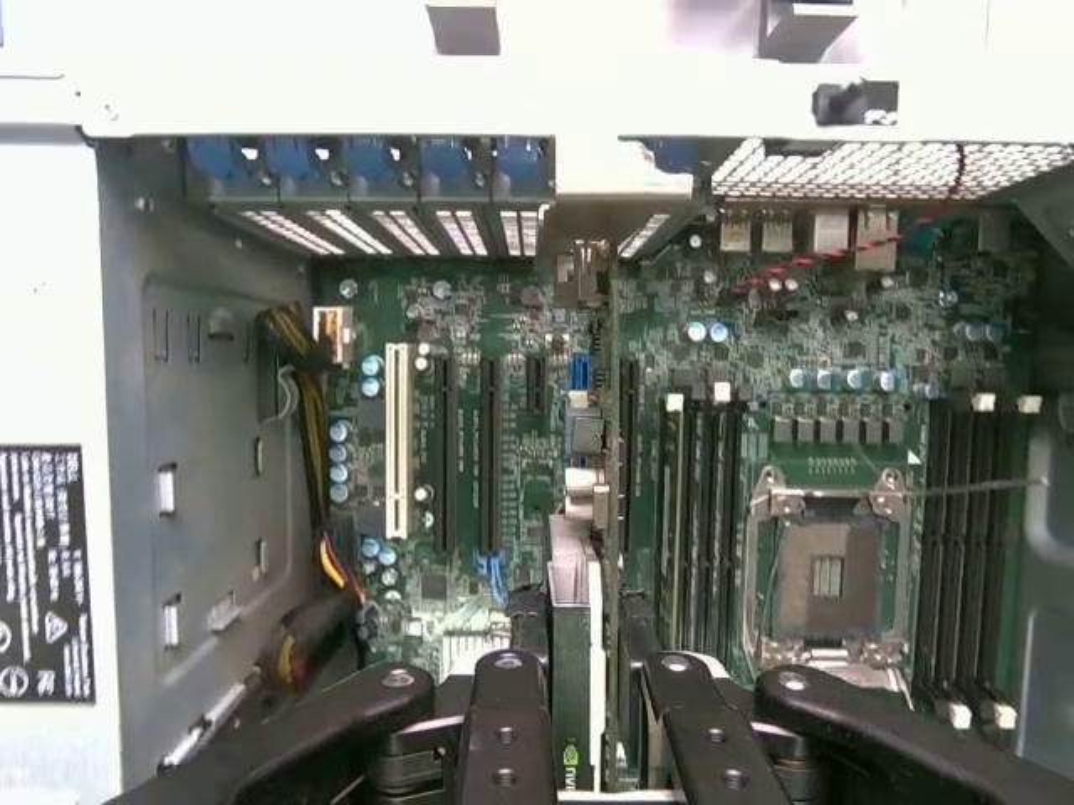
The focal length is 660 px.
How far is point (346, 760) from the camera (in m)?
0.089
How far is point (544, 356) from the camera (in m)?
0.295
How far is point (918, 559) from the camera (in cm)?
30.6
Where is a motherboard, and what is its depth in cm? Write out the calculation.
Position in the image: (802, 426)
Opposite edges: (330, 430), (1021, 463)
Apparent span = √((1021 - 330)² + (463 - 430)²) = 692 px
Actual span ≈ 31.6 cm
Depth = focal length × actual span / apparent span = 660 × 31.6 / 692 = 30.1 cm
